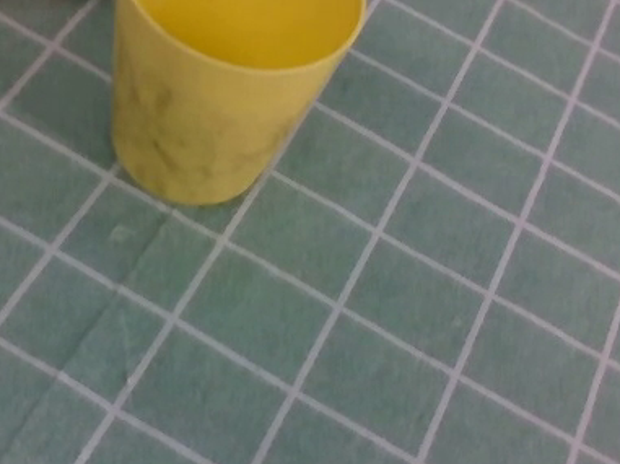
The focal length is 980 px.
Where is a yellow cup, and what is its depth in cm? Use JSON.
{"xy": [240, 8], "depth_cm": 35.7}
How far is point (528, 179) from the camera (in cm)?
41.1
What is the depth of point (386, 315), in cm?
36.2
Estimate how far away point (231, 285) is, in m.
0.351
